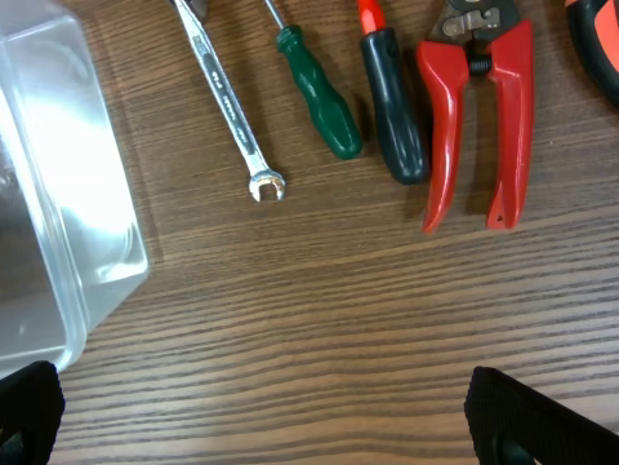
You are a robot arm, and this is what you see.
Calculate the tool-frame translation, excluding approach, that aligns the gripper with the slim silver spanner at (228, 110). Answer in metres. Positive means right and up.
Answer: [-0.019, 0.037]
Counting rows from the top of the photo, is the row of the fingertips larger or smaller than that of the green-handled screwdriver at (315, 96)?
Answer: larger
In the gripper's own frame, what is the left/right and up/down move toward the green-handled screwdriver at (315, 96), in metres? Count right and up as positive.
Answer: [0.025, 0.045]
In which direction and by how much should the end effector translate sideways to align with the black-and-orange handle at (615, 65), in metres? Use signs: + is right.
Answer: 0.157
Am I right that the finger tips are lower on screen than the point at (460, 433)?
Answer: no
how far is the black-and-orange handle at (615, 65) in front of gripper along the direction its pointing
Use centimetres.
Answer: 12.9
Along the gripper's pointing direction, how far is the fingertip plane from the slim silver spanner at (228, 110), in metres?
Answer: 0.156
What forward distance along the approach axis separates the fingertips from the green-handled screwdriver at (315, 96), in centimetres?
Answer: 14.9
